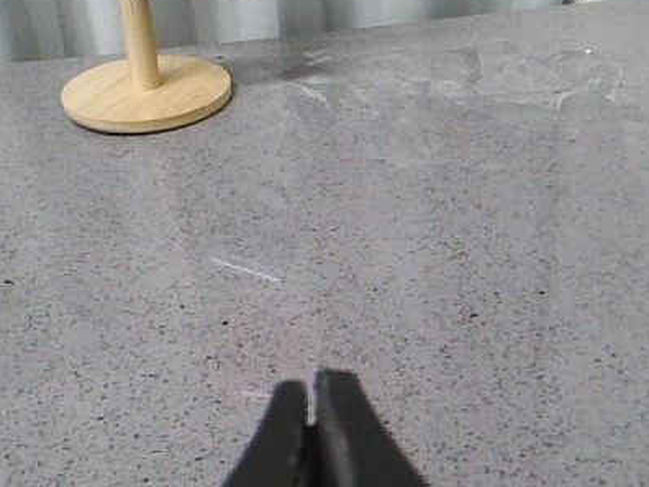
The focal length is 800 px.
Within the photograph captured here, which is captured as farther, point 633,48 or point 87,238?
point 633,48

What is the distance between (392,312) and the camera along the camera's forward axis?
0.363 metres

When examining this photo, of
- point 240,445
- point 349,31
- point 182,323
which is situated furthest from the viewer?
point 349,31

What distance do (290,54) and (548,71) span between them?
0.213m

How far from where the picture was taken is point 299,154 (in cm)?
51.0

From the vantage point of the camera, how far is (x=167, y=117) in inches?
21.59

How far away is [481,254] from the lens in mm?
396

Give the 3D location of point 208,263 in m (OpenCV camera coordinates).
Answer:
(-0.059, 0.010, 0.409)

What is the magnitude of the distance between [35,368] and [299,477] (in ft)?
0.956

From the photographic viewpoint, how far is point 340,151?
1.666 ft

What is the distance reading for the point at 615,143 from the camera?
0.490m

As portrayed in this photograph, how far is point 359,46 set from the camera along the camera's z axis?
680 millimetres

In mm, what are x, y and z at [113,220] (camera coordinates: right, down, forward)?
(-120, -13, 455)

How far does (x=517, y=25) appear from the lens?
69.6cm

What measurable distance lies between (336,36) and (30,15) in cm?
27.7

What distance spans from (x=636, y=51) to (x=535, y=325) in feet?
1.182

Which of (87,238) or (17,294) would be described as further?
(87,238)

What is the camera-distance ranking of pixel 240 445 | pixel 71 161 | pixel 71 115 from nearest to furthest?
1. pixel 240 445
2. pixel 71 161
3. pixel 71 115

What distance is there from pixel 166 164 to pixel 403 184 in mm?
155

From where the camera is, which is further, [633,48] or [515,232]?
[633,48]

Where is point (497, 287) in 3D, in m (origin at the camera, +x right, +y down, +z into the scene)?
(0.080, 0.020, 0.373)

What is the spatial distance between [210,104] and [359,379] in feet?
0.984

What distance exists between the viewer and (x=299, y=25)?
0.737 meters
